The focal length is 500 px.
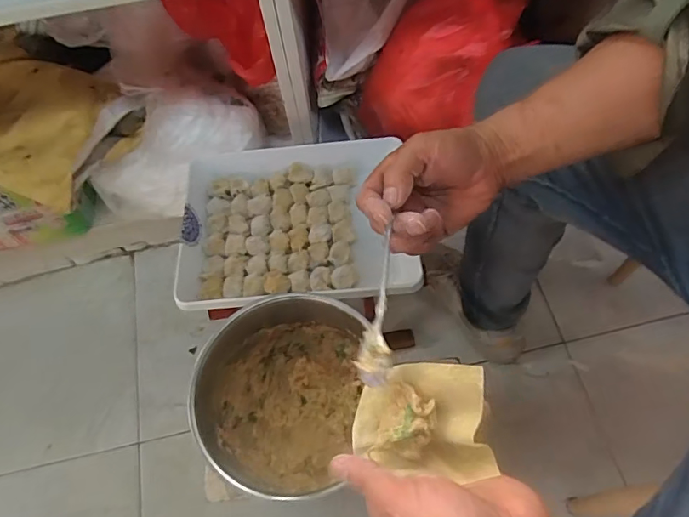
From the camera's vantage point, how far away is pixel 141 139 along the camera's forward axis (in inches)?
34.52

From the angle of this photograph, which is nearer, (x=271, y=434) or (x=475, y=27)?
(x=271, y=434)

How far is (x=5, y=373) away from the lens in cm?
94.6

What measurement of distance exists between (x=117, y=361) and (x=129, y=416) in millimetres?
112

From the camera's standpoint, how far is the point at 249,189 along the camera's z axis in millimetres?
740

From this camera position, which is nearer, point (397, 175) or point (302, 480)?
point (397, 175)

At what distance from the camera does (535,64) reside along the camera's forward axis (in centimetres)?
55.8

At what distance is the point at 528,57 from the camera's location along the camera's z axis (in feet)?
1.817

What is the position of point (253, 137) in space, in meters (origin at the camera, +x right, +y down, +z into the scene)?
(-0.170, -0.227, 0.940)

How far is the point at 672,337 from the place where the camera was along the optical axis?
91.6 centimetres

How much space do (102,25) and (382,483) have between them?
86.1 cm

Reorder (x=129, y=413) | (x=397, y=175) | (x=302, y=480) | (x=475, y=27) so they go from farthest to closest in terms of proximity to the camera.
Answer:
(x=129, y=413) → (x=475, y=27) → (x=302, y=480) → (x=397, y=175)

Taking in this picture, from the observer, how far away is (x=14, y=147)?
80.9 centimetres

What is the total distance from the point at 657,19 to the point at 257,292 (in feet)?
1.616

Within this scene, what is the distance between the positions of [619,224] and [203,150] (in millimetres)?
649

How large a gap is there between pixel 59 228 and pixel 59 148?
0.621ft

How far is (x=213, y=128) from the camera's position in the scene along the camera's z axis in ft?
2.777

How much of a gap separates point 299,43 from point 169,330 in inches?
22.81

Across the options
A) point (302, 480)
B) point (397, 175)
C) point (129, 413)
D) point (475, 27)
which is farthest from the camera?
point (129, 413)

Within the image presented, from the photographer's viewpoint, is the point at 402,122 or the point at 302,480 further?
the point at 402,122

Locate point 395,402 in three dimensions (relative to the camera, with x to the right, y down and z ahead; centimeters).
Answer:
(3.4, 9.7, 33.9)

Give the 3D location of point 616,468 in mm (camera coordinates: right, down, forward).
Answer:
(453, 349, 836)

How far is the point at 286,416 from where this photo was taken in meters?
0.511
